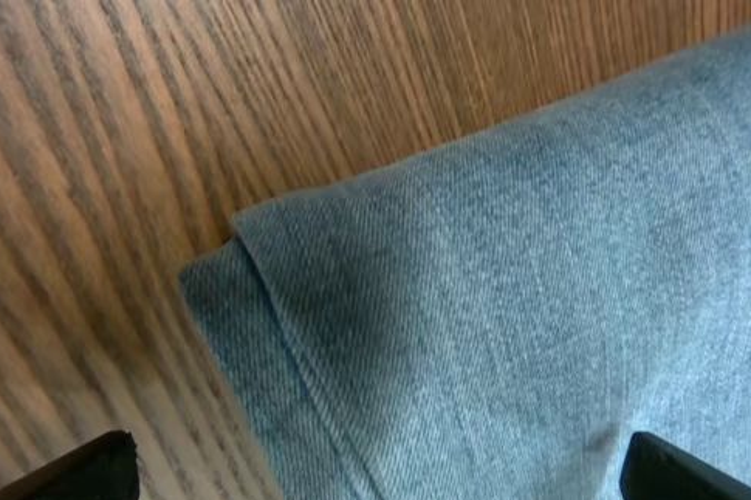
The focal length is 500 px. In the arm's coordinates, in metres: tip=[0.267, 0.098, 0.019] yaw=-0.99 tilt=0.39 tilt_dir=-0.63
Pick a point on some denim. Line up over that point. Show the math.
Denim: at (483, 324)
Spot straight below the gripper: (379, 457)
Offset right in the image ≈ 0.018 m
Offset up in the image ≈ 0.027 m
Image right, in the arm's axes = (cos(yaw), sin(yaw)) = (cos(-0.99), sin(-0.99)) = (0.549, -0.836)
Image up, in the arm's axes = (-sin(yaw), cos(yaw)) = (0.836, 0.549)
Move = offset right * image right + offset up * image up = 0.018 * (0.549, -0.836) + 0.027 * (0.836, 0.549) = (0.032, 0.000) m
New position = tip + move = (0.267, 0.098) + (0.032, 0.000) = (0.299, 0.098) m
Length of the move = sqrt(0.032^2 + 0.000^2) = 0.032 m
Lined up to begin with (within 0.02 m)? 0.032 >= 0.02, so no
